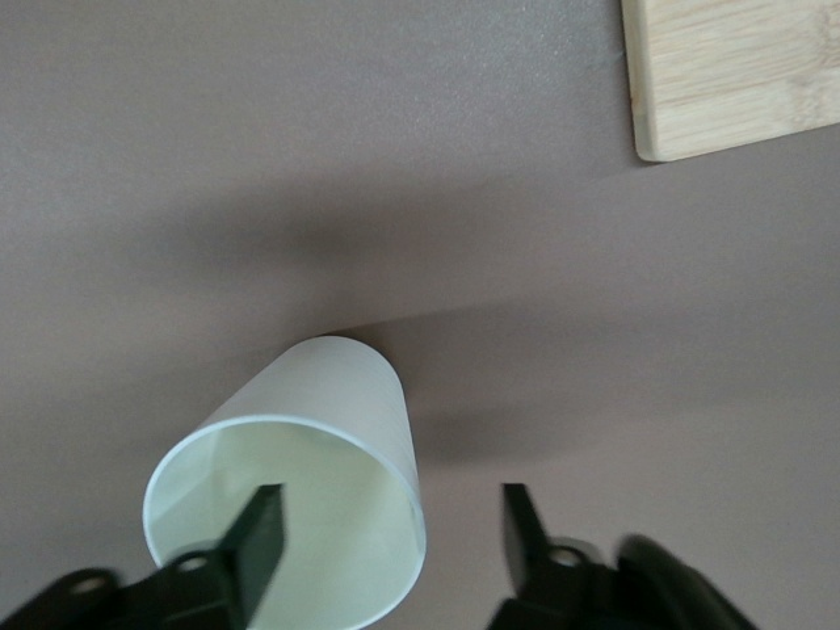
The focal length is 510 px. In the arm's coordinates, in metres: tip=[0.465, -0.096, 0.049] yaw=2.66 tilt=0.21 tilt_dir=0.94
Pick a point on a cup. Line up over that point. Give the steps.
Cup: at (369, 534)
Where the gripper would land: (391, 487)
Offset right in the image ≈ -0.008 m
Offset up in the image ≈ -0.013 m
Image right, in the arm's axes = (cos(yaw), sin(yaw)) = (cos(2.66), sin(2.66)) = (-0.886, 0.463)
Image up, in the arm's axes = (-sin(yaw), cos(yaw)) = (-0.463, -0.886)
Move = offset right × image right + offset up × image up = -0.008 × (-0.886, 0.463) + (-0.013) × (-0.463, -0.886) = (0.013, 0.008) m
New position = tip + move = (0.465, -0.096) + (0.013, 0.008) = (0.478, -0.088) m
Length of the move = √(0.013² + 0.008²) = 0.015 m
Lined up before the move (within 0.02 m)? 0.015 < 0.02, so yes
